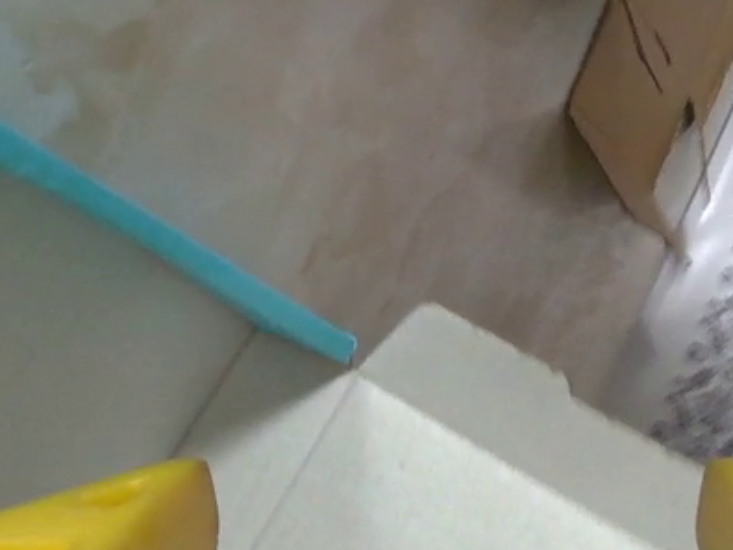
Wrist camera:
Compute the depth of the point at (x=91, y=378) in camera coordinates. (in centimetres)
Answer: Around 15.1 cm.
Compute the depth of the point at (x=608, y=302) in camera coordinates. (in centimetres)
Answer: Around 41.8 cm.
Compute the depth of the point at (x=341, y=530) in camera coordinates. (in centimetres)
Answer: Around 15.8 cm.
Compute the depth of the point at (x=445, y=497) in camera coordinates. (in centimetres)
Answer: Around 15.4 cm.
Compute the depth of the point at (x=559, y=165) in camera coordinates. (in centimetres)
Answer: Around 28.7 cm.
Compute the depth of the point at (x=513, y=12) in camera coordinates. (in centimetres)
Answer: Around 21.6 cm.
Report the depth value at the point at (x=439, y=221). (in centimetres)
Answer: Around 23.1 cm.
